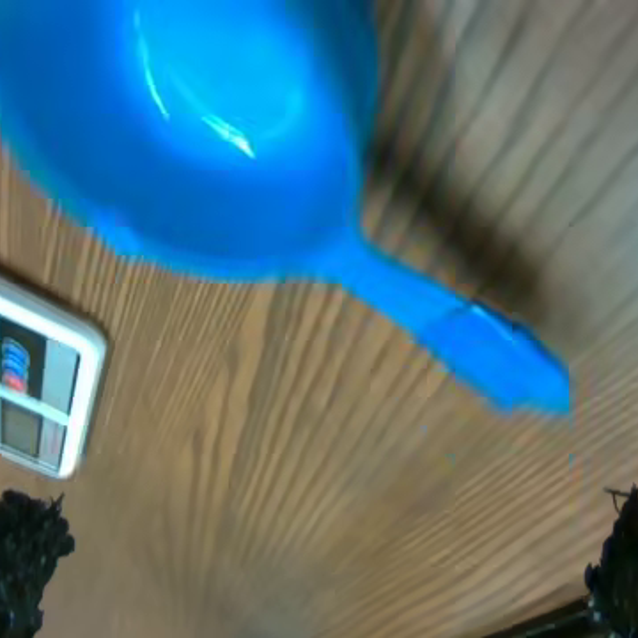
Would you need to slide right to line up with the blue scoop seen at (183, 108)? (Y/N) N
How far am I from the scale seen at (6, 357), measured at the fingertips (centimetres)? 24.6
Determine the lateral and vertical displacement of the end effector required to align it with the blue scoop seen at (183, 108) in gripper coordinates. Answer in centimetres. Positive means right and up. [-4.4, 5.7]
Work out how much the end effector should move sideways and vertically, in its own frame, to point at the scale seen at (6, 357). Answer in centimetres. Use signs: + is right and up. [-16.3, -6.3]
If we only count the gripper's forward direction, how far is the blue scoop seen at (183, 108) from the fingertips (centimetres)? 10.0
